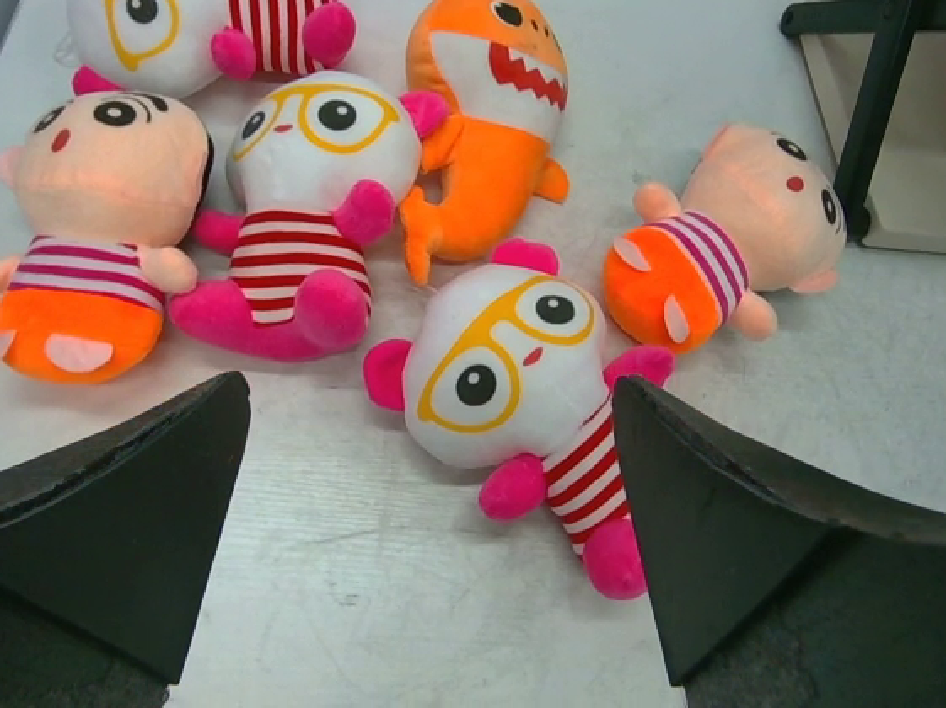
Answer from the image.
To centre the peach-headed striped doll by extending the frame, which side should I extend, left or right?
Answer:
left
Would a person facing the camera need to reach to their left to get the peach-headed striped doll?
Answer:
no
